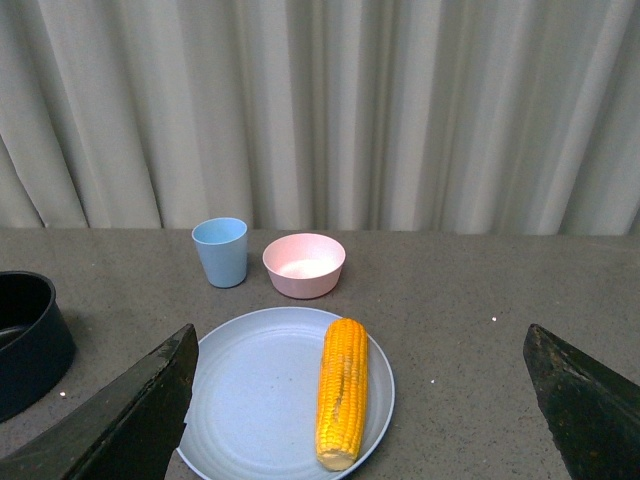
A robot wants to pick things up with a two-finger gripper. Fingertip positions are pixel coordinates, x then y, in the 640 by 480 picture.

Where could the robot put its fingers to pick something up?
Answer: [[193, 261], [253, 250]]

